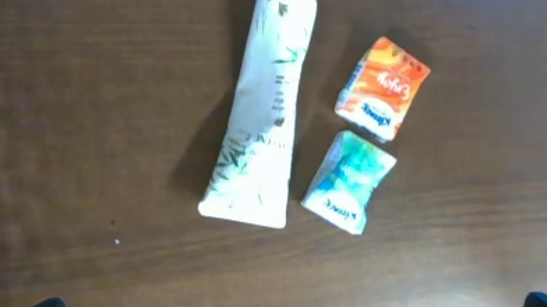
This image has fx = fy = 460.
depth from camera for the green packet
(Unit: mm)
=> 366 millimetres.
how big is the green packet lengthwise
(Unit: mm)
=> 70 millimetres.
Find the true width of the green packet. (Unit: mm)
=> 48 millimetres.
